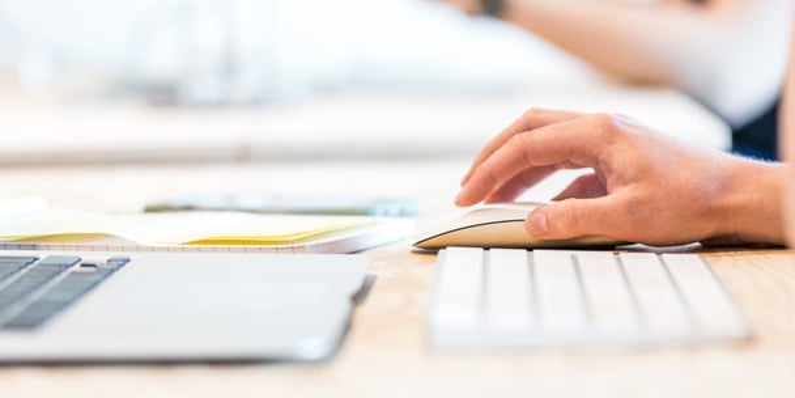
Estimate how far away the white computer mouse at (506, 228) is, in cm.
87.0
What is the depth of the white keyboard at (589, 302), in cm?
73.2
